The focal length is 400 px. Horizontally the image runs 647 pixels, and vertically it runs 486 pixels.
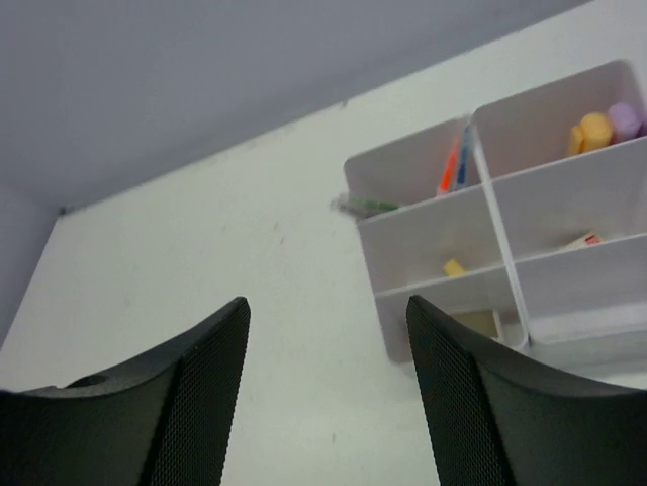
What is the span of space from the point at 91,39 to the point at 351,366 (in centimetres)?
53.3

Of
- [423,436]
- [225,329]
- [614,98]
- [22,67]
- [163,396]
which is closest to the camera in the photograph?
[163,396]

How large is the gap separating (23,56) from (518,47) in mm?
646

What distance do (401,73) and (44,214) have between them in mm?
786

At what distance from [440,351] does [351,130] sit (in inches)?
17.92

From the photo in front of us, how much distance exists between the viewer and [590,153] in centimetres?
23.8

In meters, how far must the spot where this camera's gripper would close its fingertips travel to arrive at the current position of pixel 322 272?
0.286

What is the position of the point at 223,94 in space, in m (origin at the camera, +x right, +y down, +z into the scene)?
(-0.162, -0.232, 0.596)

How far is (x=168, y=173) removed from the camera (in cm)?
71.1

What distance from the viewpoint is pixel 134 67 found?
1.819 ft

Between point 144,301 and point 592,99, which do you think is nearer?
point 592,99

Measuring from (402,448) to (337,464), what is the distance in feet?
0.194

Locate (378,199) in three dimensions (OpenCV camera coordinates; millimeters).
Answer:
(38, -40, 325)

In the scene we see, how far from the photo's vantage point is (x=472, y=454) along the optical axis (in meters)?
0.084

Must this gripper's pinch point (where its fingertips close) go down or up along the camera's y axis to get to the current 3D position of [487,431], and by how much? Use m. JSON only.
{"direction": "down", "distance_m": 0.017}

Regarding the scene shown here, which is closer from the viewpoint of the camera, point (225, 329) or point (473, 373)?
point (473, 373)

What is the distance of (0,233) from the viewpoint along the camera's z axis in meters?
0.758

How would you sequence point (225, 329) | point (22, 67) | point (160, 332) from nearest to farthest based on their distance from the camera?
point (225, 329)
point (160, 332)
point (22, 67)

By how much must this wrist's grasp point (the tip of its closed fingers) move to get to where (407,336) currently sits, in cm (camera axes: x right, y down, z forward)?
(6.1, 5.0, 16.0)

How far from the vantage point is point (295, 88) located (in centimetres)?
58.6

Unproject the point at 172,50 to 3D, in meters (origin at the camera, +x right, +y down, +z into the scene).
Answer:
(-0.215, -0.269, 0.533)

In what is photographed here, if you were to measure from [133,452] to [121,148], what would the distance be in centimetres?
74.4

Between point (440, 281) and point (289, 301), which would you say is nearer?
point (440, 281)

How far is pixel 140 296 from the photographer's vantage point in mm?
564

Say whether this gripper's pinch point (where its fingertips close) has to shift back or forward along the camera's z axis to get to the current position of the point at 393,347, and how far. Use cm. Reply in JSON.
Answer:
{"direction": "forward", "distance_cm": 13.8}

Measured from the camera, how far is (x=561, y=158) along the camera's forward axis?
27.6cm

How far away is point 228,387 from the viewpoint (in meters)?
0.120
